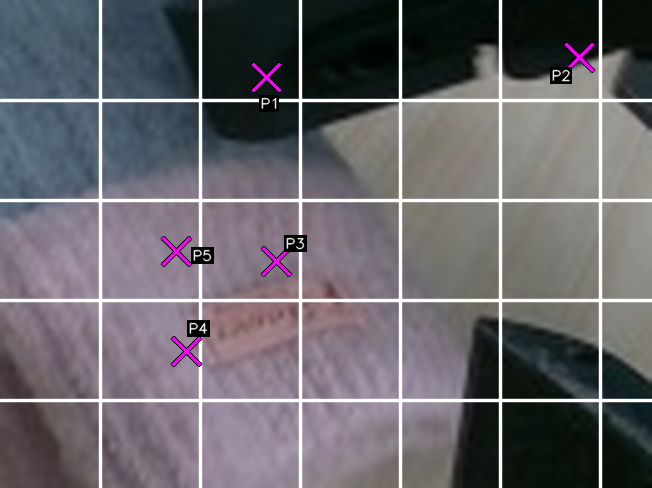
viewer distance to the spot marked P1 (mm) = 157
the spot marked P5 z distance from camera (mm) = 179
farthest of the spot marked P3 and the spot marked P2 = spot marked P3
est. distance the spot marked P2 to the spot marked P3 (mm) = 61
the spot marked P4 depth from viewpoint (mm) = 169
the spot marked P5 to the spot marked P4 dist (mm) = 19
